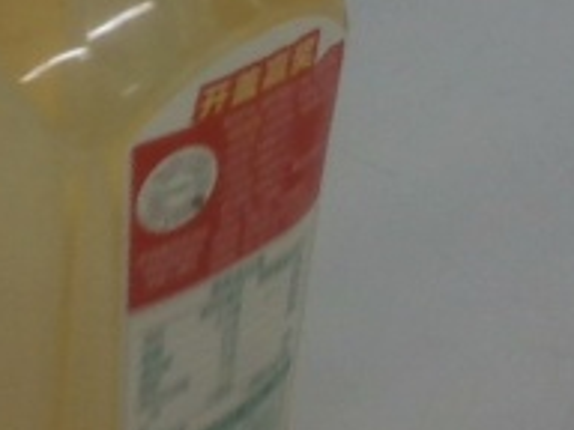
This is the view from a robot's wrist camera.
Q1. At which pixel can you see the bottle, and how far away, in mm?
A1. x=91, y=159, 161 mm

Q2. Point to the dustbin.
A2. I can't spot any dustbin.

